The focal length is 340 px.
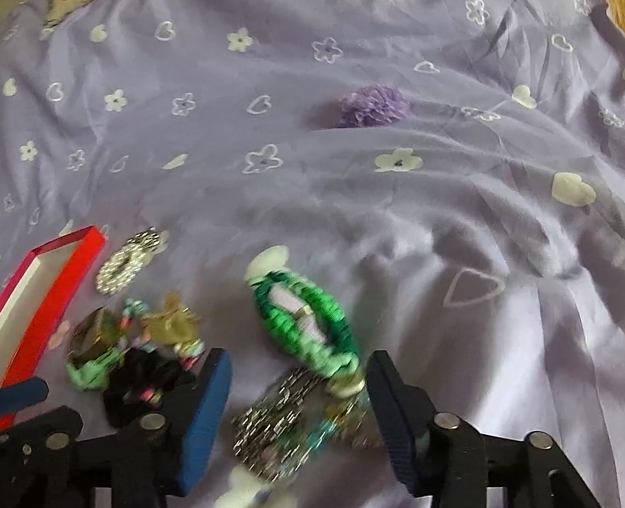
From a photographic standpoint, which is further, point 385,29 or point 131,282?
point 385,29

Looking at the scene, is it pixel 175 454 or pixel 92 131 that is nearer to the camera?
pixel 175 454

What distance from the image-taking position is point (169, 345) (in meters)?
0.212

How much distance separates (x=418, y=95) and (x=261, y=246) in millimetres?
279

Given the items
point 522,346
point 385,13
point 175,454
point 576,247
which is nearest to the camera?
point 175,454

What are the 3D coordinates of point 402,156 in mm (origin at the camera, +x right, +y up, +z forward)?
(80, 86, 282)

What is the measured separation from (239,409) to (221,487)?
0.047 meters

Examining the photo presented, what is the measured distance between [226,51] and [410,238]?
45.1 centimetres

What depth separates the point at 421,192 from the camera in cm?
24.2

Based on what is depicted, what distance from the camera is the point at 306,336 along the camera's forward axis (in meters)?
0.168

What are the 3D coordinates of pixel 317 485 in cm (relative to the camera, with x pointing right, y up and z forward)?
(0.4, -10.4, 12.7)

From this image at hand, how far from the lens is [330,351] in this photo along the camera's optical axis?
0.537 ft

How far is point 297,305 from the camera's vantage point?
18.7cm

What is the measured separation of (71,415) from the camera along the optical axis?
0.413 feet

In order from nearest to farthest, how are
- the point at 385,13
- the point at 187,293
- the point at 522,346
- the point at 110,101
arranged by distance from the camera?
the point at 522,346, the point at 187,293, the point at 385,13, the point at 110,101

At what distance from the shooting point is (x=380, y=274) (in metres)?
0.207

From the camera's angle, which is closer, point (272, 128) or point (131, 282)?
point (131, 282)

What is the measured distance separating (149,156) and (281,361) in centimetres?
40.5

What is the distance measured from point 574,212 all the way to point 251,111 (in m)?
0.408

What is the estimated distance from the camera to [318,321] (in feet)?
0.590

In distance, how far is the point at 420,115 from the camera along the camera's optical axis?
0.333 metres

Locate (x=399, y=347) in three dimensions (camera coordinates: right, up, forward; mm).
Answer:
(46, -48, 167)

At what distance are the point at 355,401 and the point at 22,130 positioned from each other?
76.0 cm
